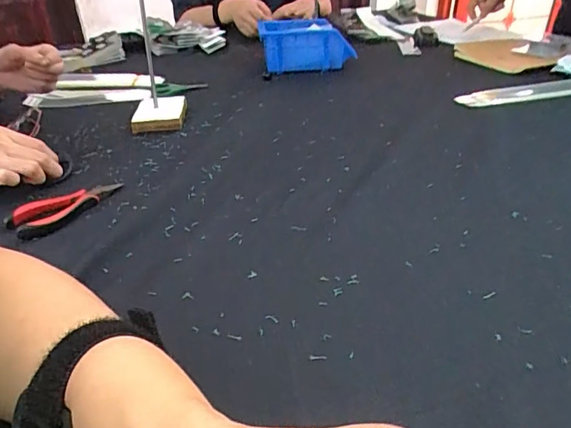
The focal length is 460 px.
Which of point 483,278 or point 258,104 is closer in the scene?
point 483,278

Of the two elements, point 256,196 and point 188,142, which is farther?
point 188,142

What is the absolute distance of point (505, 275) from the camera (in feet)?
1.24

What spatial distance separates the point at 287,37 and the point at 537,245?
618 mm

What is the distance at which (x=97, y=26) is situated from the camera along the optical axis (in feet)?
6.95

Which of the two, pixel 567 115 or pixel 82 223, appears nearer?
pixel 82 223

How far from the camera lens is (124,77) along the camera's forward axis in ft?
2.69

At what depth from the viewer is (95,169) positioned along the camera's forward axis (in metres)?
0.56

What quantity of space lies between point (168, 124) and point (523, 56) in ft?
2.53

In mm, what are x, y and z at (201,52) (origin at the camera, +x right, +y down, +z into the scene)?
(-192, -370, 1042)

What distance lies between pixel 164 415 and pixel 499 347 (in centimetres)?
24.7

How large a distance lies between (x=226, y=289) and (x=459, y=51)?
83.4 centimetres

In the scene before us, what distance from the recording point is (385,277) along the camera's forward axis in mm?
379

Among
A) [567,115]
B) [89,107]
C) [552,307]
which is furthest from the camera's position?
[89,107]

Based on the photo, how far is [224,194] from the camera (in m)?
0.50

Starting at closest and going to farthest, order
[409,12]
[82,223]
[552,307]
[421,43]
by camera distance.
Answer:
[552,307]
[82,223]
[421,43]
[409,12]

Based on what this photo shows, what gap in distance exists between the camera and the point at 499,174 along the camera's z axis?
52.4 centimetres

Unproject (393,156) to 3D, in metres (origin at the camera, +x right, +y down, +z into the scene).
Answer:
(0.132, -0.070, 0.557)

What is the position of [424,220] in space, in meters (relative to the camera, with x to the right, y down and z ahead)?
(0.136, 0.007, 0.446)

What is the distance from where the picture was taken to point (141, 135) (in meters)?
0.64

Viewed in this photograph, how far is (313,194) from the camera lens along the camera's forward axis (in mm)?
502

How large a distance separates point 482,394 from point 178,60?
0.97 meters

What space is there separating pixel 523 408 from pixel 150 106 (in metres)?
0.64
